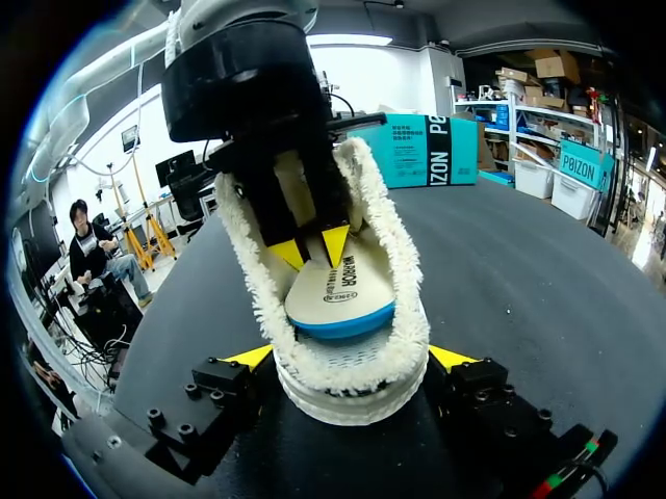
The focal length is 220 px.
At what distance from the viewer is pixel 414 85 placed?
8.290ft

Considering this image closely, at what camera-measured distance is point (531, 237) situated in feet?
0.663

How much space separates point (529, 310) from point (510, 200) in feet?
1.041

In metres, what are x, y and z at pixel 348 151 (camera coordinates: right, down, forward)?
(0.001, -0.066, 0.115)

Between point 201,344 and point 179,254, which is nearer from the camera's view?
point 201,344

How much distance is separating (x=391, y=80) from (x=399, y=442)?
12.540ft

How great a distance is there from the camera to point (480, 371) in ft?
0.210

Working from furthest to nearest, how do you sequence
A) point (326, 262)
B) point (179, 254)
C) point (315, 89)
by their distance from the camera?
point (179, 254), point (326, 262), point (315, 89)

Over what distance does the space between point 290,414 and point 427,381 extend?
0.226 ft

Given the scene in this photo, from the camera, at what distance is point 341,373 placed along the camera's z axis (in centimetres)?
6.3

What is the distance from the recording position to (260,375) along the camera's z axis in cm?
8.5

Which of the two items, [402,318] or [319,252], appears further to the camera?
[319,252]

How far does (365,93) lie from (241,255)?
352.2 centimetres

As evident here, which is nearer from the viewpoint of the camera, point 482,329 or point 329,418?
point 329,418

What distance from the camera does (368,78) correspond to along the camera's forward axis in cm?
238.1

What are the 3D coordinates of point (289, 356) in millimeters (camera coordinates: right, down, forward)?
(-20, 33, 71)

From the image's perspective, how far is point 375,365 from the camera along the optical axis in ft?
0.210

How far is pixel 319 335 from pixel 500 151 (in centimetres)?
336.1

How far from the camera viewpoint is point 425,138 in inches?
13.45

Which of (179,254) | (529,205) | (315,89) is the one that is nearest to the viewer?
(315,89)

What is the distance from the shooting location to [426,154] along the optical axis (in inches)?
14.14

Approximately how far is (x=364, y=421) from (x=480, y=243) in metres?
0.205

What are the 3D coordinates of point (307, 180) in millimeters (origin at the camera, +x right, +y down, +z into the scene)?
(-25, -53, 128)
